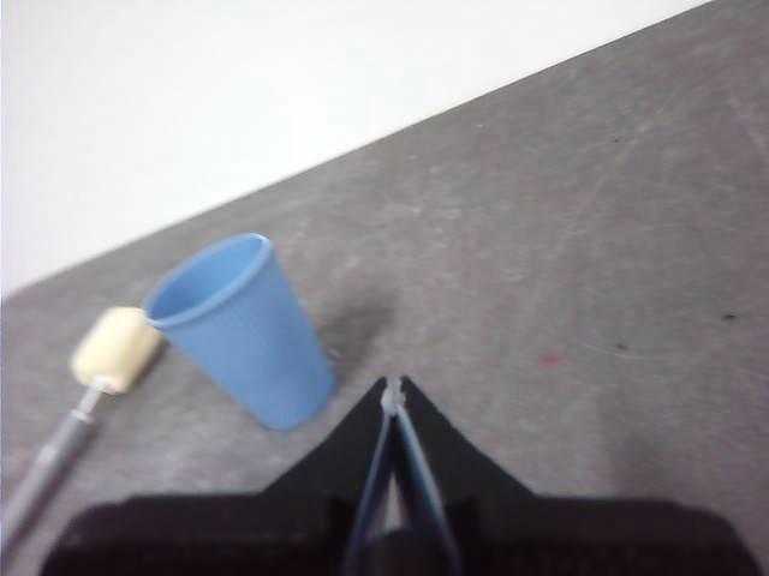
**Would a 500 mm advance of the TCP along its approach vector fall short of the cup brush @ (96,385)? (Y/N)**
N

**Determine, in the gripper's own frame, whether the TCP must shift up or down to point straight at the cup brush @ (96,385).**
It's down.

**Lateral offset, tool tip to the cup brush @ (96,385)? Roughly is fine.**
259 mm to the left, roughly.

